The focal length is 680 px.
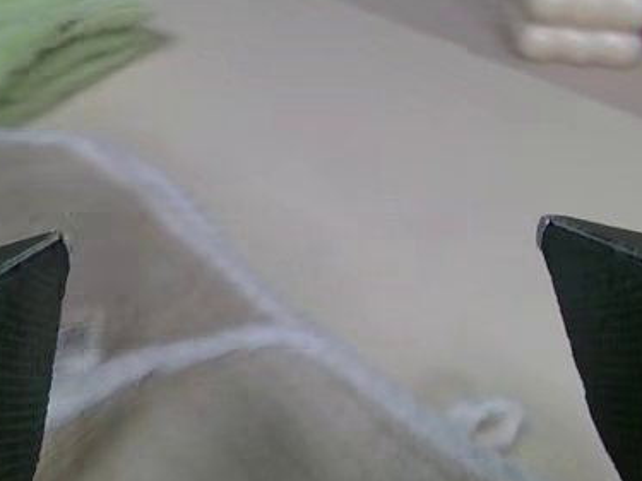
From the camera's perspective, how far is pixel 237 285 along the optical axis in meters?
0.242

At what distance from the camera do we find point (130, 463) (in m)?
0.183

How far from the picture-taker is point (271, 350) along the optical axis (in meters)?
0.216

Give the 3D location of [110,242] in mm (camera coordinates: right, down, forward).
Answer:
(-83, 1, 258)

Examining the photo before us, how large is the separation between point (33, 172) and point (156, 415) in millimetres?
162

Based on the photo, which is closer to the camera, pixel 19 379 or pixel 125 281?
pixel 19 379

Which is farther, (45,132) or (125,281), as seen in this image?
(45,132)

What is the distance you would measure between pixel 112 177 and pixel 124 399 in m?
0.136

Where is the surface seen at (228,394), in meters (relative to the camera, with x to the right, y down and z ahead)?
(-0.028, 0.046, 0.201)

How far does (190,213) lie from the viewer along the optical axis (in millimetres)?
281

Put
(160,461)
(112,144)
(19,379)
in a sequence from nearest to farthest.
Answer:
(19,379) < (160,461) < (112,144)

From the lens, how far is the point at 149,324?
0.222m

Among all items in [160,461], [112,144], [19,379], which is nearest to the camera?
[19,379]

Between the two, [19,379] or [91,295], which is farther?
[91,295]

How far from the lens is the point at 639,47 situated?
49.8 cm

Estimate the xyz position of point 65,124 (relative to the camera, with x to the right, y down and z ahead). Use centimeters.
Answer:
(-13.8, -6.3, 35.1)

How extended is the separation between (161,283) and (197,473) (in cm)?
7.8

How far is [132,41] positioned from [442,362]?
1.034 ft

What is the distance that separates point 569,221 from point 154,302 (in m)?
0.160

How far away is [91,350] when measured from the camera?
0.210 meters

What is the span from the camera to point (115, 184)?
0.296m

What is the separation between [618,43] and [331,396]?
0.399 meters

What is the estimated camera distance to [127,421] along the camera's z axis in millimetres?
191
